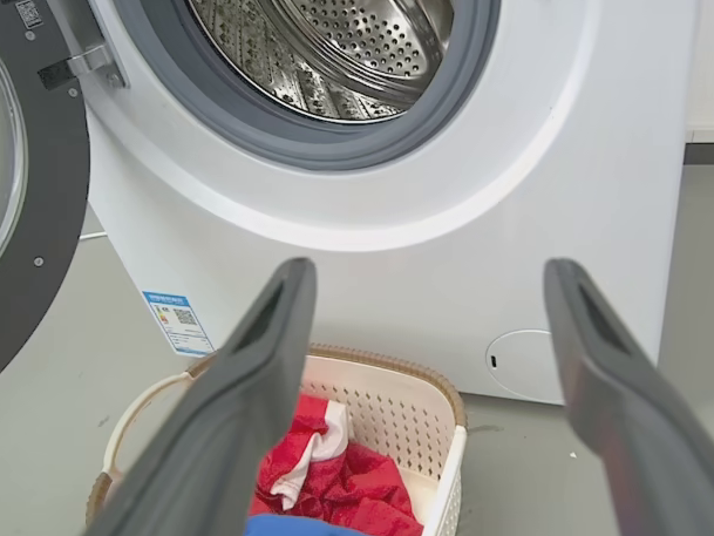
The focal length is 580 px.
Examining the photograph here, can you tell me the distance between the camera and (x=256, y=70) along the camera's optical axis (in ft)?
2.083

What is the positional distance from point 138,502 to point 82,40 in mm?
579

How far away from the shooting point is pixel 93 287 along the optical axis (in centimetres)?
109.3

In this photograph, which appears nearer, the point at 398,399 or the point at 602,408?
the point at 602,408

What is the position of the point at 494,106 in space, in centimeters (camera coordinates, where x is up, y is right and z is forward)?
(12.9, 10.8, 45.0)

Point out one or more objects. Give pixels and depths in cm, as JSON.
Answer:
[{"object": "door", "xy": [48, 215], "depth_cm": 56.8}]

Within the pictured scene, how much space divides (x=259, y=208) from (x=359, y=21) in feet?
1.215

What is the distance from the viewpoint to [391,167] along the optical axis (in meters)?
0.522

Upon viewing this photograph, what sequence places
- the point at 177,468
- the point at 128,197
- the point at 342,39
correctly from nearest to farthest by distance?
1. the point at 177,468
2. the point at 128,197
3. the point at 342,39

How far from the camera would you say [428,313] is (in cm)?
60.0

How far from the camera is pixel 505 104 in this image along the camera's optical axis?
44.4cm

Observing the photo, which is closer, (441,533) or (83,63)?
(441,533)

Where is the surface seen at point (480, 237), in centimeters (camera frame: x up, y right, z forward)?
(2.8, 11.0, 51.3)

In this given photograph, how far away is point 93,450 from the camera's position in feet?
2.521

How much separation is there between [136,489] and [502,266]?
0.481m

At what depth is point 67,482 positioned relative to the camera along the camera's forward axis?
744 millimetres

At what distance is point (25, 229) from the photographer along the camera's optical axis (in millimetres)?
557

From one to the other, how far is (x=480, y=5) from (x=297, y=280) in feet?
1.208
